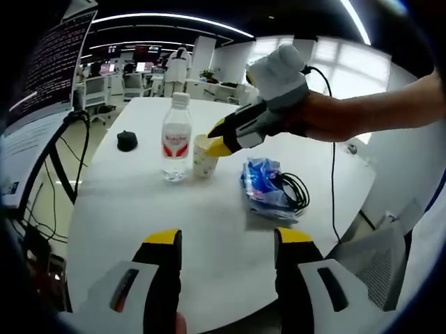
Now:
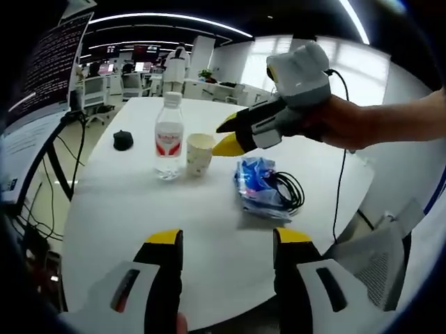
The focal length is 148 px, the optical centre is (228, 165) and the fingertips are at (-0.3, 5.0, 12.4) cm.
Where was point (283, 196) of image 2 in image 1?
[289, 197]
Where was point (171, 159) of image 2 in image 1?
[178, 161]
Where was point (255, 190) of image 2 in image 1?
[262, 191]
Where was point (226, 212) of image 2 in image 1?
[233, 213]
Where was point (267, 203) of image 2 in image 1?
[275, 204]
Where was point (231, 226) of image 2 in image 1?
[236, 227]
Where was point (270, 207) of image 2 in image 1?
[277, 208]
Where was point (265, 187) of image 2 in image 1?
[272, 188]
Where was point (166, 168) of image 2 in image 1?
[172, 169]
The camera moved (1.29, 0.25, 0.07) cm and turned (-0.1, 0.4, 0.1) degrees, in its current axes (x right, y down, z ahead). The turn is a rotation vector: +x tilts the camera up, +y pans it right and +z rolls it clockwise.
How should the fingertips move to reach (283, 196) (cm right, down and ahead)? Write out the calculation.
Same point in image 1: (289, 197)
Lens distortion: small
Corrected for the turn = (289, 197) rotated by (0.1, -0.4, -0.1) degrees = (288, 197)
Disparity in x = 288 − 283 = 5 px, too small to triangulate
Estimated depth ≈ 30.7 cm
Right of the camera ≈ 12.3 cm
Down from the camera ≈ 6.8 cm
From the fingertips = (right, down, depth) − fingertips = (12.3, 6.8, 30.7) − (-0.3, 5.0, 12.4) = (12.6, 1.8, 18.3) cm
Between the fingers? no
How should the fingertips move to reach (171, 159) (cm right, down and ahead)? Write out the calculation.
Same point in image 1: (178, 161)
Lens distortion: small
Corrected for the turn = (178, 161) rotated by (0.1, -0.4, -0.1) degrees = (177, 161)
Disparity in x = 177 − 171 = 6 px, too small to triangulate
Estimated depth ≈ 26.9 cm
Right of the camera ≈ -10.9 cm
Down from the camera ≈ -1.2 cm
From the fingertips = (right, down, depth) − fingertips = (-10.9, -1.2, 26.9) − (-0.3, 5.0, 12.4) = (-10.6, -6.2, 14.5) cm
Between the fingers? no
